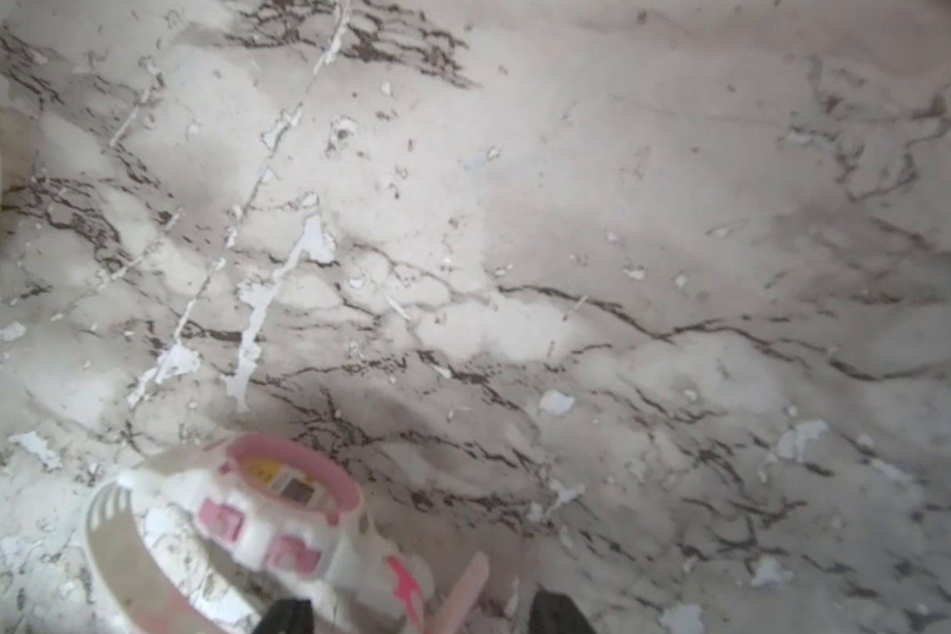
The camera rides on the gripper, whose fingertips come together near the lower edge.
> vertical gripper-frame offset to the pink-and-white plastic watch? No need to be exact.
Moving 3 cm up aligns it.
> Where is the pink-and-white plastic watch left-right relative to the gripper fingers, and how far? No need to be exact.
Around 2 cm left.
